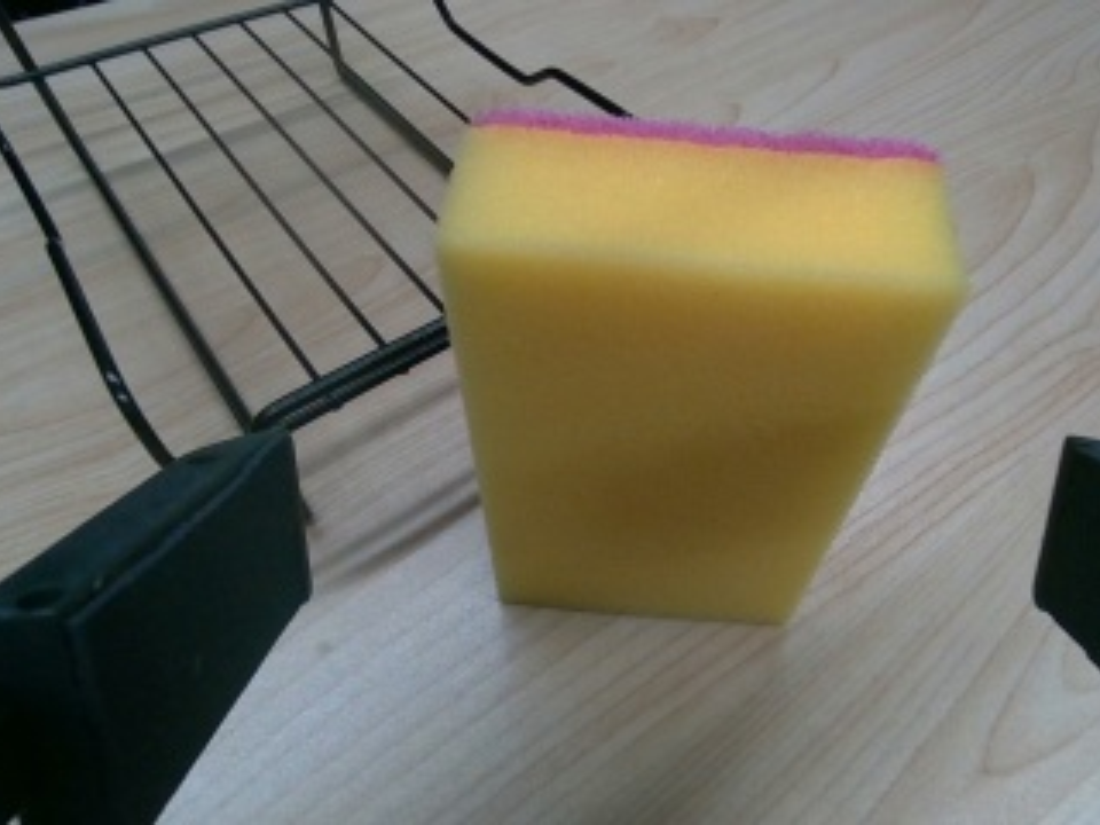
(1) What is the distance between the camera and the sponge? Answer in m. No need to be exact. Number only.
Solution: 0.11
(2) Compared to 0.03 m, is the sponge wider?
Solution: yes
